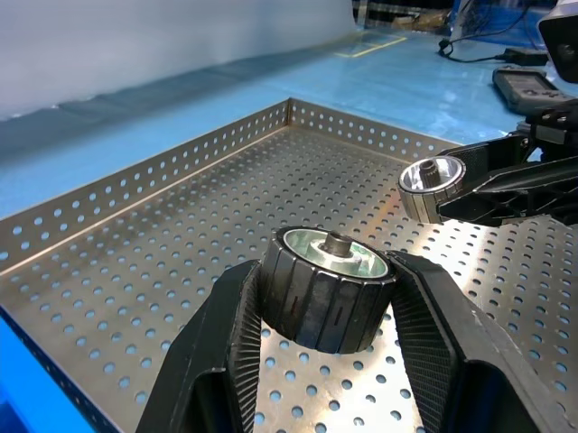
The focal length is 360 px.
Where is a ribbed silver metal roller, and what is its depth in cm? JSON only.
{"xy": [430, 180], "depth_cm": 18.5}
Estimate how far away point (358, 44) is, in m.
1.041
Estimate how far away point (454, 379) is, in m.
0.061
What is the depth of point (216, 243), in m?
0.299
